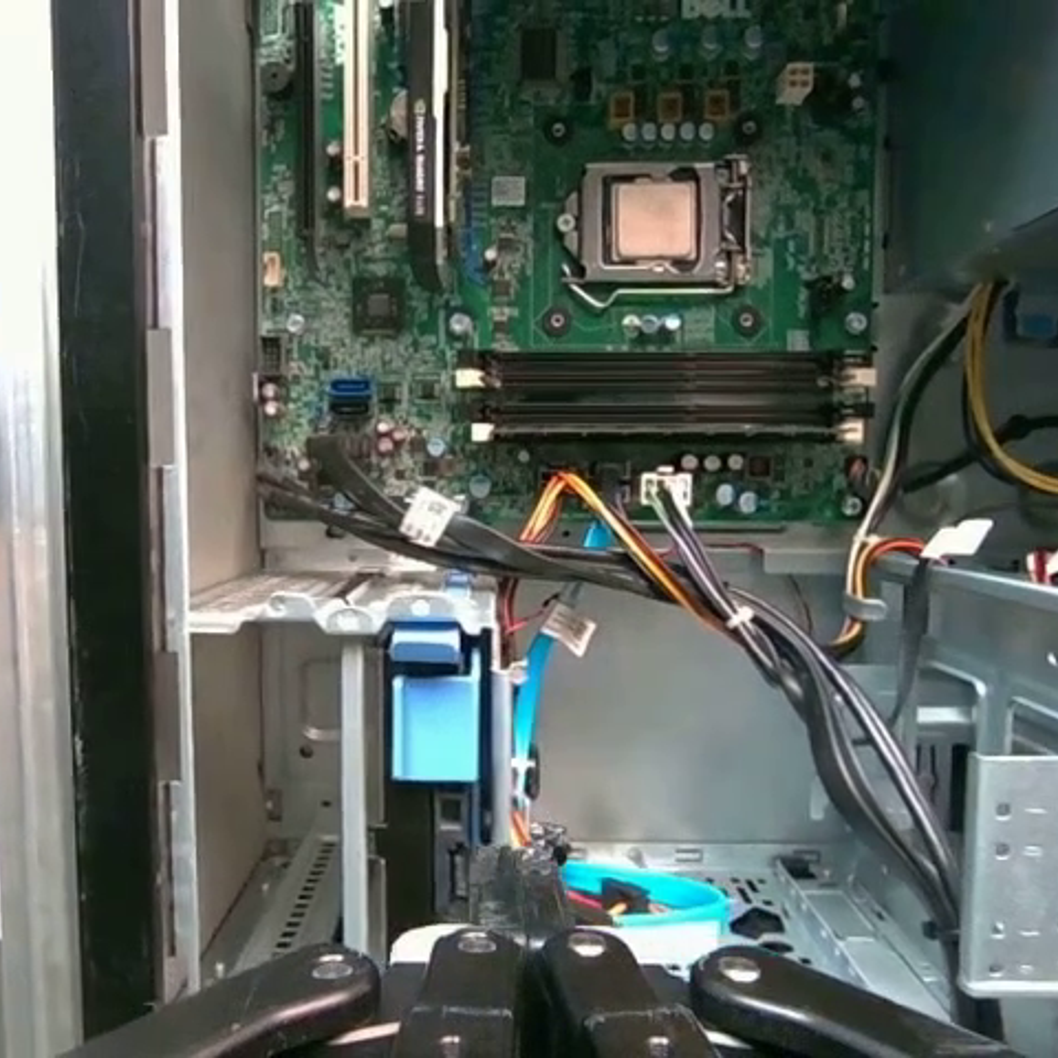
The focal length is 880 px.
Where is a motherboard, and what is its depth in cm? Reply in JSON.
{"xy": [571, 230], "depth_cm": 34.3}
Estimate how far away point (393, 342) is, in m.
0.350
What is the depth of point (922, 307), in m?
0.352
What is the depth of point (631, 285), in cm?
34.5
